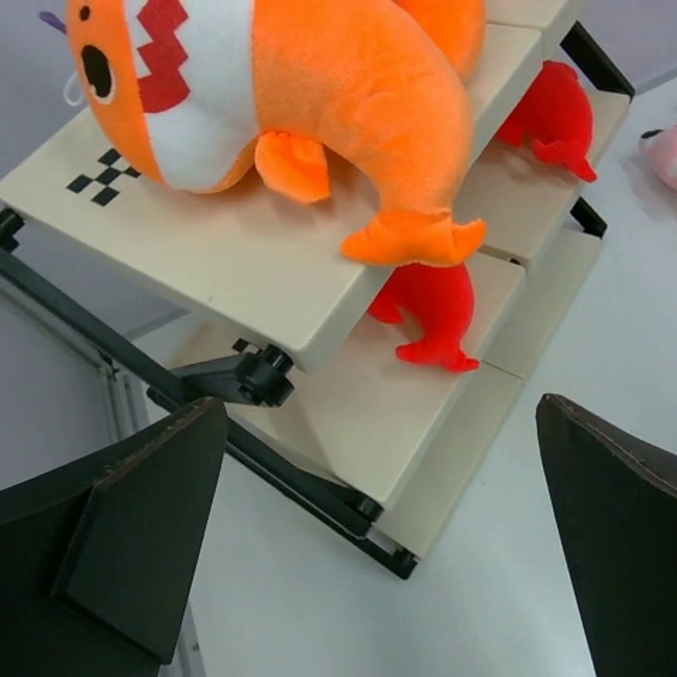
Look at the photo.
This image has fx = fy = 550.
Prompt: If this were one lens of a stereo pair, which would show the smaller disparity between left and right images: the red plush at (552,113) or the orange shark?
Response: the red plush

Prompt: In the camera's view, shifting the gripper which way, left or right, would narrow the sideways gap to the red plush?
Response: right

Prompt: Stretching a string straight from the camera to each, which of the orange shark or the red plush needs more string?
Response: the red plush

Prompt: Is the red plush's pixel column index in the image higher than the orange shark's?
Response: yes

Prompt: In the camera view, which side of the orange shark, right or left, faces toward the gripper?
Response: right

